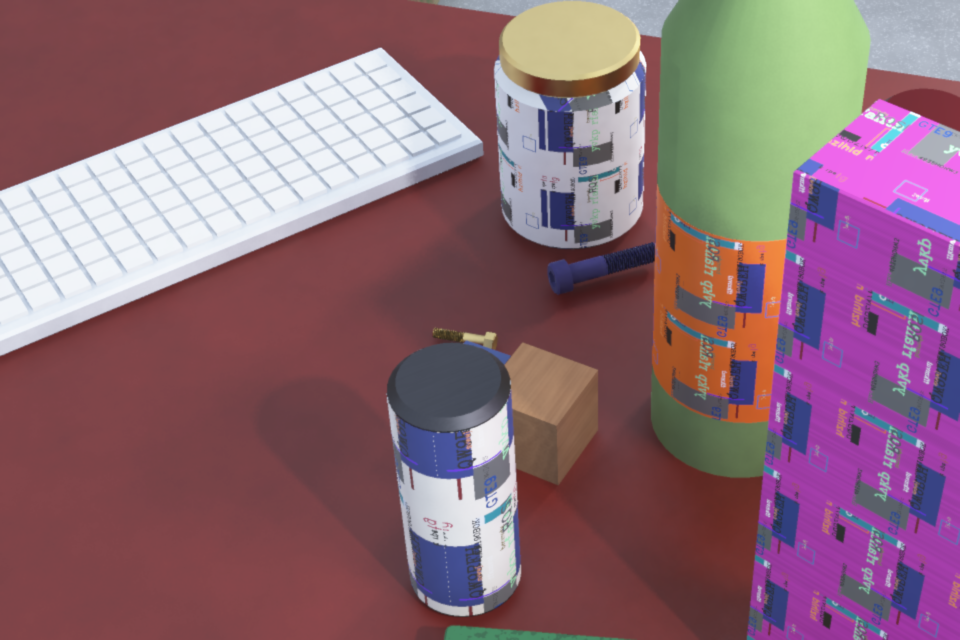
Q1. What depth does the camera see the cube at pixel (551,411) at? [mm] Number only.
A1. 800

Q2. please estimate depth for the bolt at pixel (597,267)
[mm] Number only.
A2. 923

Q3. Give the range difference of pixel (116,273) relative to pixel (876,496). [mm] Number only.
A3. 339

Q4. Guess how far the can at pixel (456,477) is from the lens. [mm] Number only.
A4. 695

